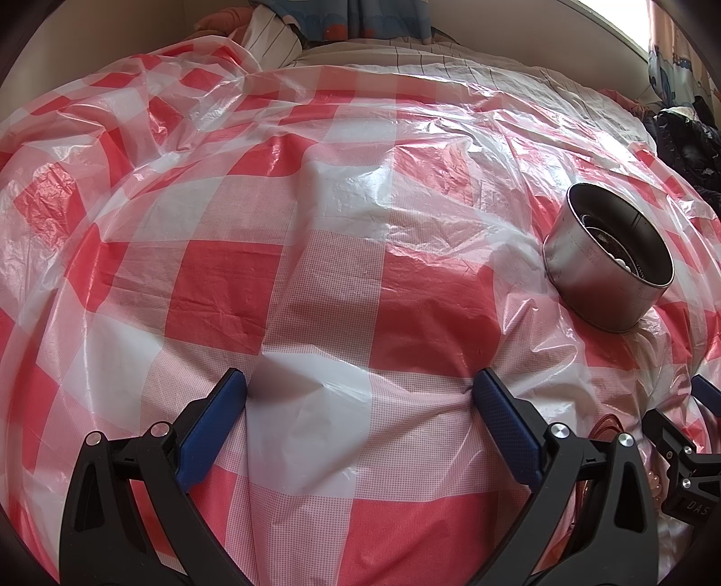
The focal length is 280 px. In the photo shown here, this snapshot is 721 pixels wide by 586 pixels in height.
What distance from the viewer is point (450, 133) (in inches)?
7.89

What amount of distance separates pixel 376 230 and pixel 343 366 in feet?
0.20

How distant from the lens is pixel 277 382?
95 millimetres

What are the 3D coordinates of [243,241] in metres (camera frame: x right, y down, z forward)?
(-0.058, -0.026, 0.131)

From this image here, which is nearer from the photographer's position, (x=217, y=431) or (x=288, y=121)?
(x=217, y=431)

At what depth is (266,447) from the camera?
83 mm

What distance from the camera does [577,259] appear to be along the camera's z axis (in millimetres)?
123

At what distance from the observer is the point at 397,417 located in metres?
0.09

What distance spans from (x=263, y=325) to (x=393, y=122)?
20.0cm

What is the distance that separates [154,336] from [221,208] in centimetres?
8.1

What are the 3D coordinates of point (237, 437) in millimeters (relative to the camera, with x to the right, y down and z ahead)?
(-46, 54, 88)

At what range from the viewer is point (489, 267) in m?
0.12

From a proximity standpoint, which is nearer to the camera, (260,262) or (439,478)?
(439,478)

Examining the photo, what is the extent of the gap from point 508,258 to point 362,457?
4.79 inches

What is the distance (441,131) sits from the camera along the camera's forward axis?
0.20 m

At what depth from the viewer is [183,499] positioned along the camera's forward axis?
0.04 metres

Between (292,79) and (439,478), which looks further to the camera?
(292,79)
